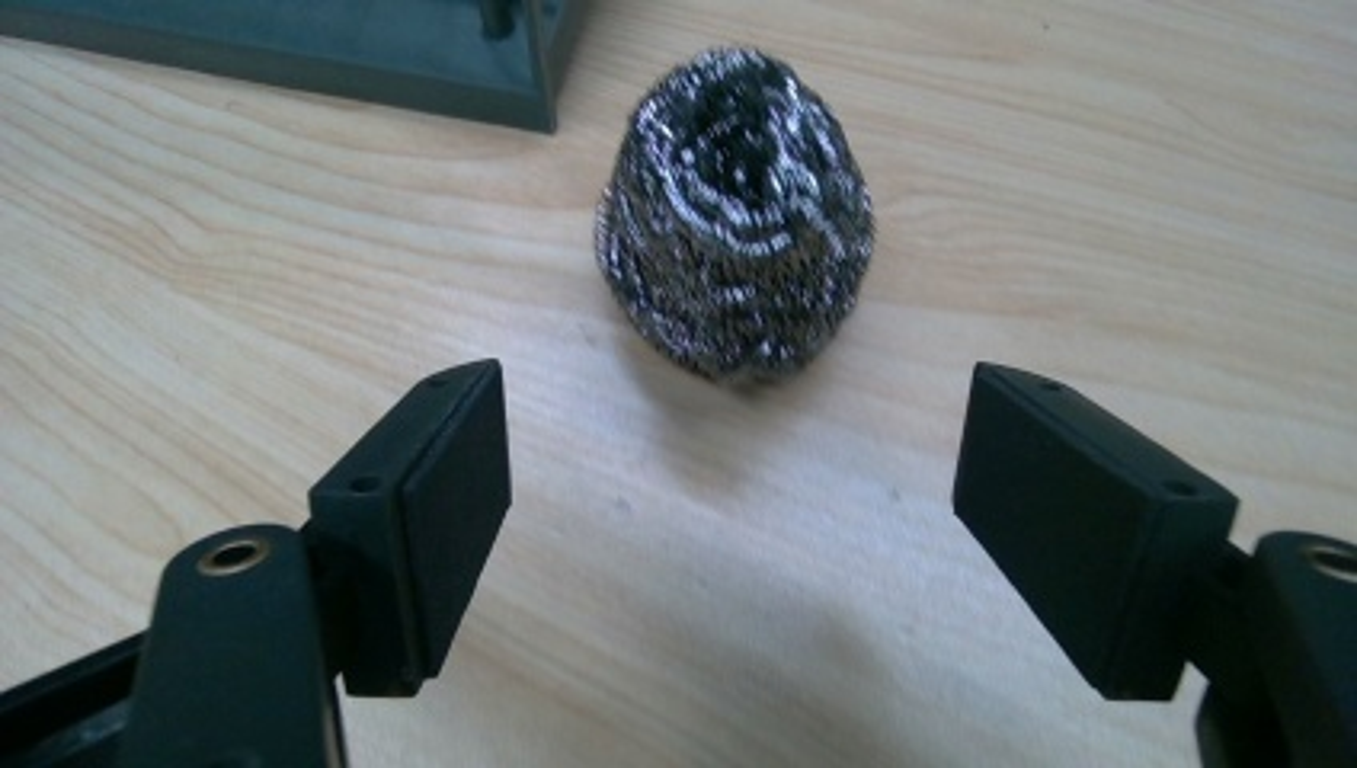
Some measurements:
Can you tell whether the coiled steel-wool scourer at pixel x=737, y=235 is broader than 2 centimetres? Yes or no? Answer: yes
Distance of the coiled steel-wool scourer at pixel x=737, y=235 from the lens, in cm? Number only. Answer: 12.1
